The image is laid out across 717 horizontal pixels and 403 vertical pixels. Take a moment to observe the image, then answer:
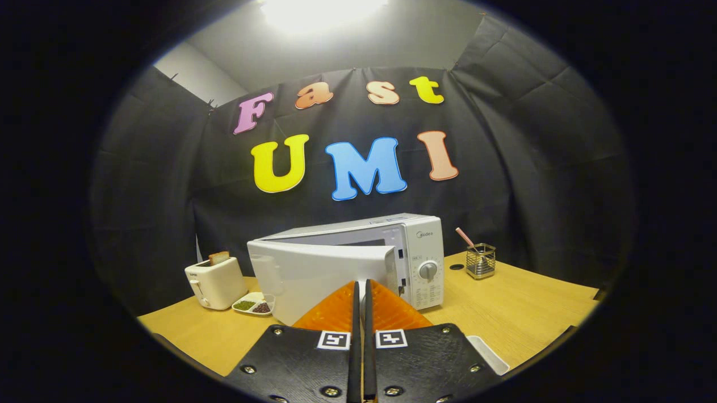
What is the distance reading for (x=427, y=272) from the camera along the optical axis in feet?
1.077

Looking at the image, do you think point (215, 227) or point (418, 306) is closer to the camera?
point (418, 306)

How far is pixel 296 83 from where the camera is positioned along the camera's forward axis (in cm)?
92.5

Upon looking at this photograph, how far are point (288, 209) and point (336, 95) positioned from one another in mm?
761

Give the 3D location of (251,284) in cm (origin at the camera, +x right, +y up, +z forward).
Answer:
(-49.4, -42.8, 66.9)

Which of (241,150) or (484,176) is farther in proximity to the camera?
(241,150)

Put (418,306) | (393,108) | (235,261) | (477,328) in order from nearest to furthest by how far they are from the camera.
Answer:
(477,328), (418,306), (235,261), (393,108)

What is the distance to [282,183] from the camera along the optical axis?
0.836m

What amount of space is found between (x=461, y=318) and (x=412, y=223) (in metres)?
0.270

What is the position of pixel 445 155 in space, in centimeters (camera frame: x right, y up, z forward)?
(42.3, 26.2, 82.0)

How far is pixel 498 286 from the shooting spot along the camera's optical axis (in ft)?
1.119

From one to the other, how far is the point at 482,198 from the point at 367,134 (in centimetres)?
65.6

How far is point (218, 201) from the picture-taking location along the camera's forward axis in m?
0.832

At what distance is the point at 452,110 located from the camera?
836 millimetres

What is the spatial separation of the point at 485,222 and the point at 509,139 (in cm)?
48.5

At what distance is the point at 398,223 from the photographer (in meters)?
0.364

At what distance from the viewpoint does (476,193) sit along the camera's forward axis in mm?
764

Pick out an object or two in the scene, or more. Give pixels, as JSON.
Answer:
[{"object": "microwave door", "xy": [321, 281]}]
